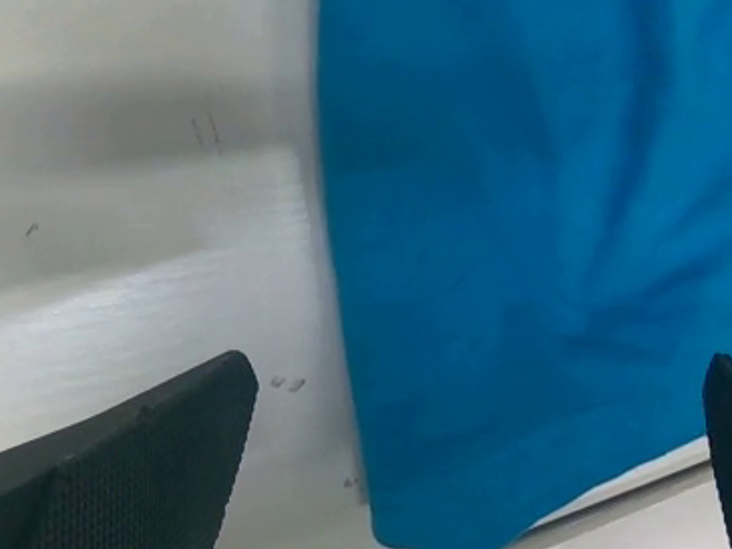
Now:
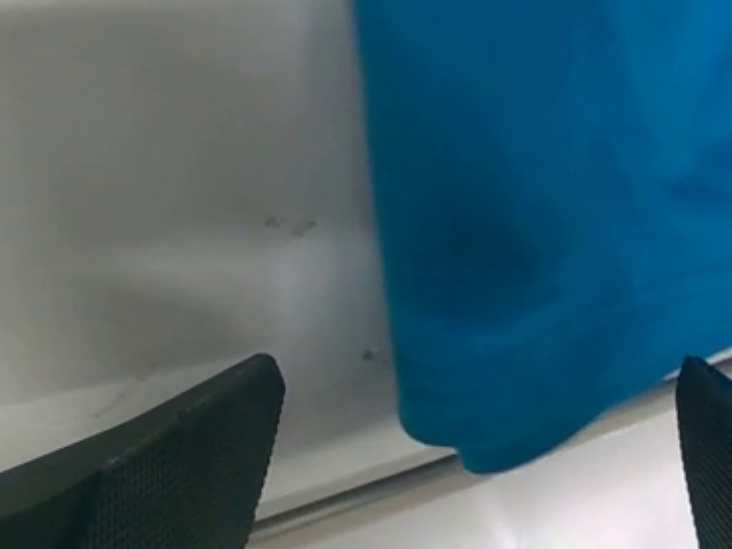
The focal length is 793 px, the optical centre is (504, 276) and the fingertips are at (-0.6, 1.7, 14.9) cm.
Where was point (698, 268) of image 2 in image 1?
[598, 400]
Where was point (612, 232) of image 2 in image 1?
[526, 375]
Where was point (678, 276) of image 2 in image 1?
[582, 407]
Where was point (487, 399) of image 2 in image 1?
[435, 511]
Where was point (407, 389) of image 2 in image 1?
[376, 499]
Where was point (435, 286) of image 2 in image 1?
[395, 408]
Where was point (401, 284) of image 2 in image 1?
[367, 405]
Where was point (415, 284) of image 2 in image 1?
[379, 406]
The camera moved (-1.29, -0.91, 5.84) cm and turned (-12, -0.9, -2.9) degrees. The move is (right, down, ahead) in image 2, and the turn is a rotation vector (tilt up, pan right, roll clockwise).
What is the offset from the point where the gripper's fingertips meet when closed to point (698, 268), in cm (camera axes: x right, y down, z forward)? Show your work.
Same point in image 1: (598, 400)
Lens distortion: small
Without the rotation = (598, 400) rotated by (12, 0.9, 2.9) degrees = (607, 238)
Disparity in x = 607 - 698 = -91 px
Pixels from centre = 607 - 504 = 103 px
Depth = (focal length * move right - pixels from centre * move ahead) / disparity = (793 * (-1.29) - 103 * 5.84) / (-91) = (-1022.97 - 601.52) / (-91) = -1624.49 / (-91) = 17.9 cm
Right of the camera = (x - centre x) * depth / focal length = (698 - 504) * 17.9 / 793 = 4.4 cm
Down from the camera = (y - centre y) * depth / focal length = (268 - 276) * 17.9 / 793 = -0.2 cm
From the fingertips = (right, down, depth) - fingertips = (4.4, -0.2, 17.9) - (-0.6, 1.7, 14.9) = (5.0, -1.9, 3.0) cm
Would the fingertips close on that exact spot? no
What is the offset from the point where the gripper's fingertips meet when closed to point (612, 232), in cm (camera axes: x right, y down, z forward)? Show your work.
Same point in image 1: (526, 375)
Lens distortion: small
Without the rotation = (526, 375) rotated by (12, 0.9, 2.9) degrees = (538, 210)
Disparity in x = 538 - 612 = -74 px
Pixels from centre = 538 - 504 = 34 px
Depth = (focal length * move right - pixels from centre * move ahead) / disparity = (793 * (-1.29) - 34 * 5.84) / (-74) = (-1022.97 - 198.56) / (-74) = -1221.53 / (-74) = 16.5 cm
Right of the camera = (x - centre x) * depth / focal length = (612 - 504) * 16.5 / 793 = 2.2 cm
Down from the camera = (y - centre y) * depth / focal length = (232 - 276) * 16.5 / 793 = -0.9 cm
From the fingertips = (right, down, depth) - fingertips = (2.2, -0.9, 16.5) - (-0.6, 1.7, 14.9) = (2.8, -2.6, 1.6) cm
Would the fingertips close on that exact spot? no
